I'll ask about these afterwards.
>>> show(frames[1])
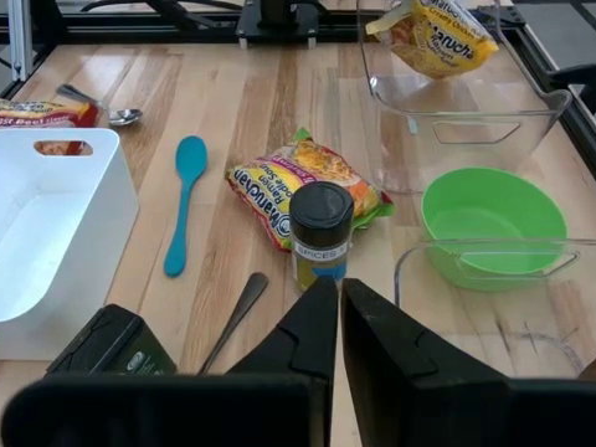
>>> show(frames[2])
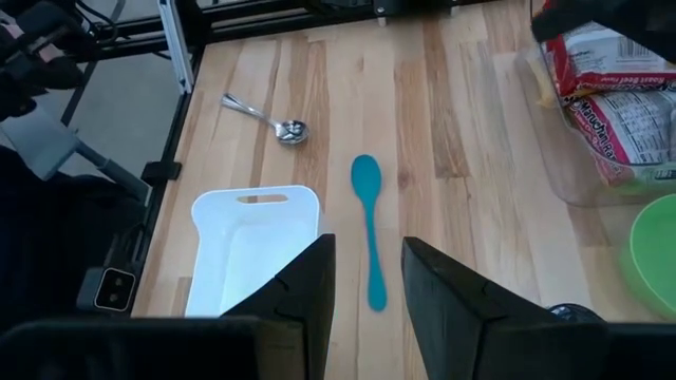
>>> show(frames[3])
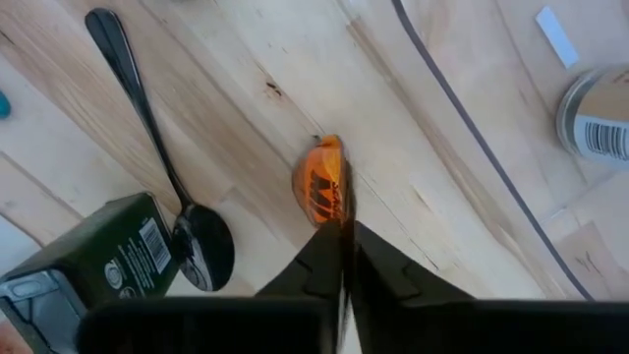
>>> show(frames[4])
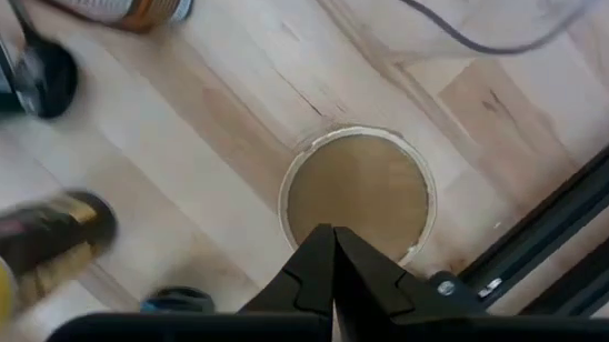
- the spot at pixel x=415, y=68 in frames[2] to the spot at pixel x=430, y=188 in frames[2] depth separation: 8.1cm
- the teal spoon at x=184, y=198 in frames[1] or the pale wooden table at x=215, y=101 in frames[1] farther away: the pale wooden table
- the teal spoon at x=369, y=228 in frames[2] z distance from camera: 39.2cm
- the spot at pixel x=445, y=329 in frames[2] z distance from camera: 7.2cm
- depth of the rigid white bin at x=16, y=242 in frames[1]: 39.0cm
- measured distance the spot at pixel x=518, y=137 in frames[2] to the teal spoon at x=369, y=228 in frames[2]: 20.9cm
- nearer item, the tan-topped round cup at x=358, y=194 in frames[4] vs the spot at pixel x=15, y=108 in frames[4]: the tan-topped round cup at x=358, y=194 in frames[4]
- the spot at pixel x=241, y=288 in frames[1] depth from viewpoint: 35.4cm
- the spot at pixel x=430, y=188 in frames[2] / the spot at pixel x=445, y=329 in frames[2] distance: 34.0cm
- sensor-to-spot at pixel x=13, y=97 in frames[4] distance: 21.0cm
